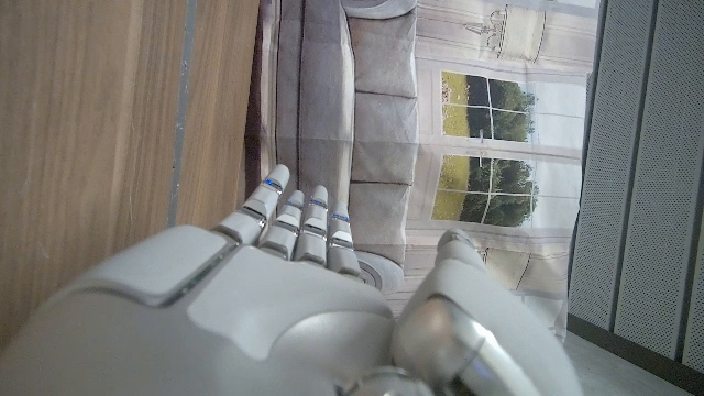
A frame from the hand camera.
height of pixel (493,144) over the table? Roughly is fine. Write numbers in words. five hundred seventy-five millimetres
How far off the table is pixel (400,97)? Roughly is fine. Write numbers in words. three hundred thirty-two millimetres
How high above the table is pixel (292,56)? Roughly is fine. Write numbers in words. eighty-six millimetres
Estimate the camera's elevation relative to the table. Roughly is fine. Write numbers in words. one hundred forty-eight millimetres
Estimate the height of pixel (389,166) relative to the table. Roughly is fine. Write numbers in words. three hundred twenty-eight millimetres
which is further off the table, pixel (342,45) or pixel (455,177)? pixel (455,177)
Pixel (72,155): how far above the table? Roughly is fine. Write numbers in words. zero millimetres
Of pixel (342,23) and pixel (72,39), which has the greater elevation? pixel (342,23)
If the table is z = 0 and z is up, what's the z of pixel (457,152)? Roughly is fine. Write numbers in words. four hundred eighty-three millimetres
